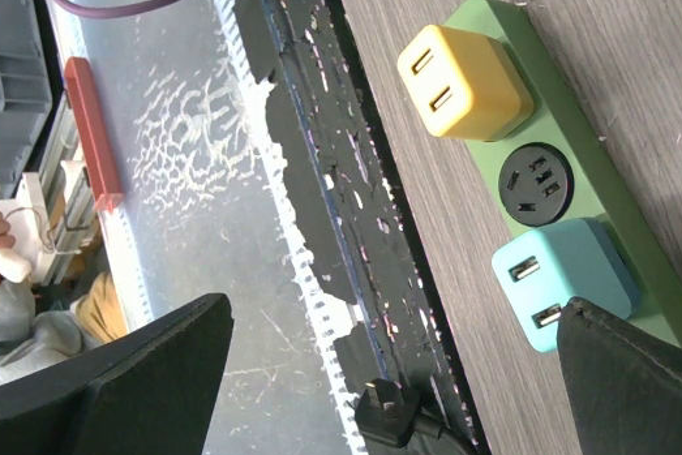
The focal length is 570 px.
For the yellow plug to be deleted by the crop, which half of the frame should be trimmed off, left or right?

right

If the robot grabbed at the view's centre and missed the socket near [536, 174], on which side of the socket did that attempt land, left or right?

left

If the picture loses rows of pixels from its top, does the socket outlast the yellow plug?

yes

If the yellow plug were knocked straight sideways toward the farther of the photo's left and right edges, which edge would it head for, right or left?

left

